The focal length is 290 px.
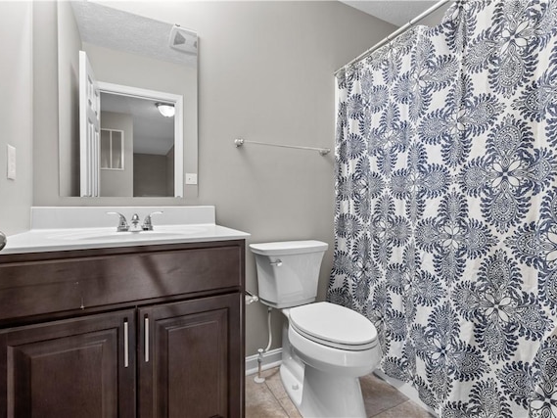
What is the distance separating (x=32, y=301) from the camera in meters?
0.90

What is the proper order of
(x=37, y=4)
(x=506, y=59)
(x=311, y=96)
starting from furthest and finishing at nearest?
(x=311, y=96), (x=37, y=4), (x=506, y=59)

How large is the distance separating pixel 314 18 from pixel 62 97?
1.60m

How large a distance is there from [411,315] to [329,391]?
1.82ft

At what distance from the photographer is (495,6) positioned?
3.80 feet

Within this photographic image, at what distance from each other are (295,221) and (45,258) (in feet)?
4.35

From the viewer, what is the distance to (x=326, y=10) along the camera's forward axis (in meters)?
2.04

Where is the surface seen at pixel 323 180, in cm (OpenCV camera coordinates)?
(32, -20, 205)

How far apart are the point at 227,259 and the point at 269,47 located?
1398mm

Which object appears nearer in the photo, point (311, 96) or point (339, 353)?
point (339, 353)

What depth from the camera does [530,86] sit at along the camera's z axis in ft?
3.49

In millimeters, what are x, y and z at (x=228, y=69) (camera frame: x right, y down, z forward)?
(-293, -825, 1737)

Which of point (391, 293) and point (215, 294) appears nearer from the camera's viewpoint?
point (215, 294)

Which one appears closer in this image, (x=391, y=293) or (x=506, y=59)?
(x=506, y=59)

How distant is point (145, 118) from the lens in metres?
1.57

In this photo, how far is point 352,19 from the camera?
84.3 inches

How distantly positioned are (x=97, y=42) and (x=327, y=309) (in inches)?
69.7

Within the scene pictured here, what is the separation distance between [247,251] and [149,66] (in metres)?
1.15

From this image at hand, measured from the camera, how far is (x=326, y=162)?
6.76ft

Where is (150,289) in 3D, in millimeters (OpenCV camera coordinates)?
(-458, 287, 1059)

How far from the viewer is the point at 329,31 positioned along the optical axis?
2059 millimetres

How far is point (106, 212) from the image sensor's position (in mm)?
1455

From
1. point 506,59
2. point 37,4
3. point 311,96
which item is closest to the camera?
point 506,59
